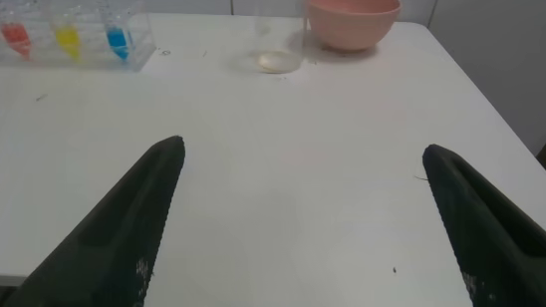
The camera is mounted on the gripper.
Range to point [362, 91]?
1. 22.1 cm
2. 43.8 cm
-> 2
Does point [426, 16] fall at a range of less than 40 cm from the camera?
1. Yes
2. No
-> 2
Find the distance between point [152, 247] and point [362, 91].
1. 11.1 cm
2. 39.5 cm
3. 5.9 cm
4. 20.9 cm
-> 2
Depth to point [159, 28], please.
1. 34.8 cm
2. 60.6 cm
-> 2
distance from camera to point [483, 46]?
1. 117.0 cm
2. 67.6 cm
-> 2
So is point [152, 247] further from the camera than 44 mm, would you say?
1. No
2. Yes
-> 2
